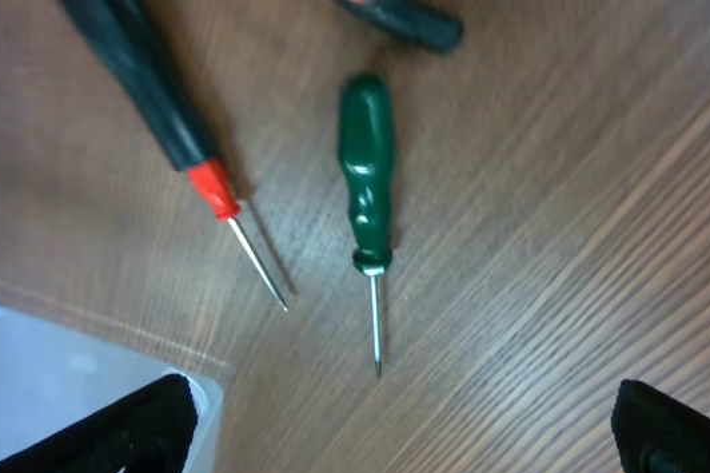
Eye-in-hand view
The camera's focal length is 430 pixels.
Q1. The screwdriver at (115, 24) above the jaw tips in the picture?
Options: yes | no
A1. yes

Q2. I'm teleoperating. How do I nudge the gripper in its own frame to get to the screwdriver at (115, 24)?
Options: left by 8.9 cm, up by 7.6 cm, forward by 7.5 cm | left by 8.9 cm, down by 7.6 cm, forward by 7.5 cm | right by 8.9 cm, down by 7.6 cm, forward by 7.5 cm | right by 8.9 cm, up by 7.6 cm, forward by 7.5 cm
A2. left by 8.9 cm, up by 7.6 cm, forward by 7.5 cm

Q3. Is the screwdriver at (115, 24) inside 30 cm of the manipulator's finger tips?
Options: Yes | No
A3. Yes

